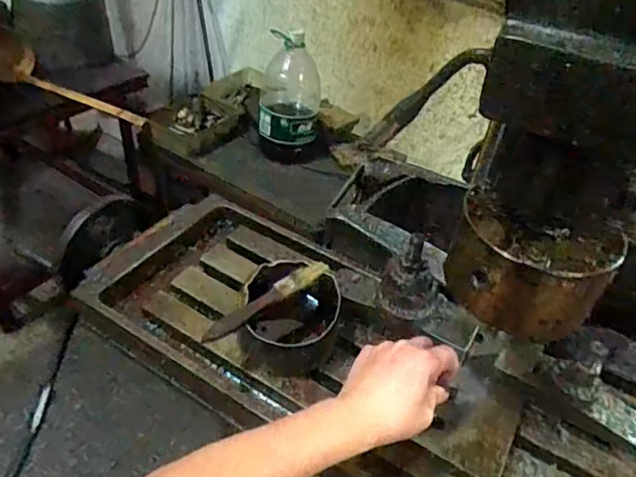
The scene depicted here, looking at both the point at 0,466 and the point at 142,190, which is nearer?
the point at 0,466

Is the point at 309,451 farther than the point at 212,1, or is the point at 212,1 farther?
the point at 212,1

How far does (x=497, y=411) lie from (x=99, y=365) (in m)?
1.333

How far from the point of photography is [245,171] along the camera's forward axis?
1766mm

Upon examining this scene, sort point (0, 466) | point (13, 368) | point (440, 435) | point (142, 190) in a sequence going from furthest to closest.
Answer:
point (142, 190)
point (13, 368)
point (0, 466)
point (440, 435)

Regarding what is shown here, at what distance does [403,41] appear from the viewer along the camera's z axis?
5.620 feet

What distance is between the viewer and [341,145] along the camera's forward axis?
65.87 inches

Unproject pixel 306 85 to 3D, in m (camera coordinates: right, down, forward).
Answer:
(-0.032, -0.446, 1.543)

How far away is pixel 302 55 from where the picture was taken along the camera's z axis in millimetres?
1484

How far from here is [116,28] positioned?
6.635ft

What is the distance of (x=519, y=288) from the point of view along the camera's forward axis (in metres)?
0.400

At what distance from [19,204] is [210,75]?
0.967 meters

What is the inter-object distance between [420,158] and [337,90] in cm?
39.3

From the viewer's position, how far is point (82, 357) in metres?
1.547

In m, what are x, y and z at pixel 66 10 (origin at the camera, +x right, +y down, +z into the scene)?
(-0.709, -0.644, 1.498)

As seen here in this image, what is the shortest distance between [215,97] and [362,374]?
153.1 centimetres

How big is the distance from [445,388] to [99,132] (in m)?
2.331

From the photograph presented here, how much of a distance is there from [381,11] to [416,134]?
1.364 feet

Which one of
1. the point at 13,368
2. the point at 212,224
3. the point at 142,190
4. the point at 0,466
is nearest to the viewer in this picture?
the point at 212,224

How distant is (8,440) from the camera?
143.2 centimetres

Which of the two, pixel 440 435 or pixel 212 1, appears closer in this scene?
pixel 440 435

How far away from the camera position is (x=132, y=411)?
1.595 m

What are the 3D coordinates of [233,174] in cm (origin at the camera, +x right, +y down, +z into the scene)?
(-27.7, -21.1, 174.5)
